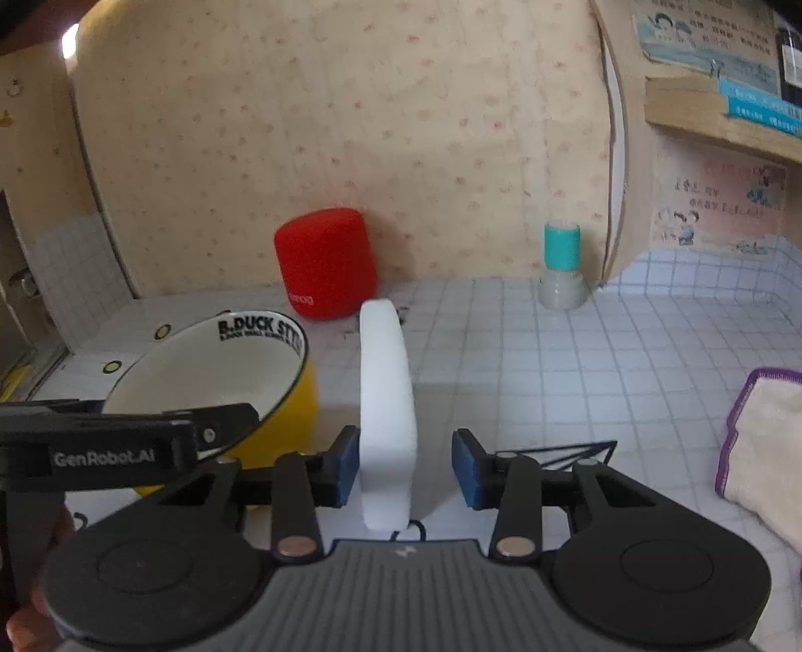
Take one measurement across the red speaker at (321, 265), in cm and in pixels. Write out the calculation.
Physical span ~ 7.6 cm
Edges: (282, 275), (371, 253)
Apparent span = sqrt((371 - 282)**2 + (275 - 253)**2) = 92 px
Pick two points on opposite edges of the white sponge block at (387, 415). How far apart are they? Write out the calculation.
Physical span ~ 1.7 cm
Edges: (360, 415), (414, 415)
Apparent span = 414 - 360 = 54 px
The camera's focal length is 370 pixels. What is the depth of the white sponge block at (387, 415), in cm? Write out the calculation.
Depth = focal length * physical span / apparent span = 370 * 1.7 / 54 = 11.6 cm
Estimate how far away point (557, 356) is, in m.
0.226
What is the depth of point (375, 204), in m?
0.309
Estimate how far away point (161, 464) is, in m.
0.103
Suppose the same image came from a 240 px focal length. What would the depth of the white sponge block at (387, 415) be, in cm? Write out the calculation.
Depth = focal length * physical span / apparent span = 240 * 1.7 / 54 = 7.6 cm
